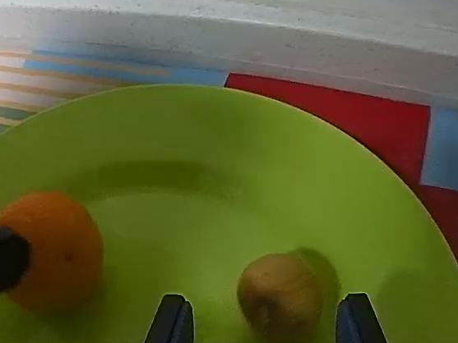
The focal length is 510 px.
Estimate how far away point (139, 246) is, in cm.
17.9
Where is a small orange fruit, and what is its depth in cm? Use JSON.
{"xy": [62, 236], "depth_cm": 14.9}
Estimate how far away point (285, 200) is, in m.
0.179
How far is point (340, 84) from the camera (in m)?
0.205
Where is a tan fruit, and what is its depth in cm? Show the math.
Position in the image: (277, 288)
Endpoints: (279, 253), (279, 342)
Size in pixels = 342 − 253 = 89 px
True size ≈ 2.7 cm
Depth = focal length × true size / size in pixels = 510 × 2.7 / 89 = 15.5 cm
